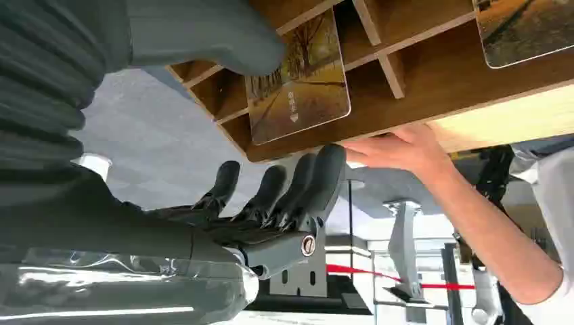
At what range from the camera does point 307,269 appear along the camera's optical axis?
1.02 m

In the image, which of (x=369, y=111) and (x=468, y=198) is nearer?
(x=369, y=111)

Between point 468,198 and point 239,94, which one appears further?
point 468,198

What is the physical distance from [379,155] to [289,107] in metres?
0.28

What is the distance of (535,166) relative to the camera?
2.190 ft

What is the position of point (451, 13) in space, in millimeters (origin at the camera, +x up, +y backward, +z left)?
(53, -102, -58)

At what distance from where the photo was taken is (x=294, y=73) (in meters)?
0.12

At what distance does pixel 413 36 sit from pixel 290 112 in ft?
0.18

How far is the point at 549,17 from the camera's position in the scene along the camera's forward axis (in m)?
0.09

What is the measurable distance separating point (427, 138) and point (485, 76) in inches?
11.02

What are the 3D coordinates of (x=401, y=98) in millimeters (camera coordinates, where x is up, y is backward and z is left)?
(29, -128, -50)

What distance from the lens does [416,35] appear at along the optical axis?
4.22 inches

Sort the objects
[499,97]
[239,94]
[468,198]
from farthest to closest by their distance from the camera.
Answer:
[468,198]
[239,94]
[499,97]

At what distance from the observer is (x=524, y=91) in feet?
0.33

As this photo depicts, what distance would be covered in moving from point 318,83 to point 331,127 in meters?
0.03

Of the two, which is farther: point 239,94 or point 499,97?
point 239,94

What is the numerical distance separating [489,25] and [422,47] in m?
0.04

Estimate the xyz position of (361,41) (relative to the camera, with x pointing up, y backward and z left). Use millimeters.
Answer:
(50, -119, -30)

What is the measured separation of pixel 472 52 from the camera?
118 mm

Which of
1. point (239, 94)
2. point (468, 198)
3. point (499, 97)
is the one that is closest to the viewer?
point (499, 97)

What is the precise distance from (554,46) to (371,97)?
64 millimetres

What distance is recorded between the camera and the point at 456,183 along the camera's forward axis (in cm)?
39.5

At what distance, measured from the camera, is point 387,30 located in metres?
0.12
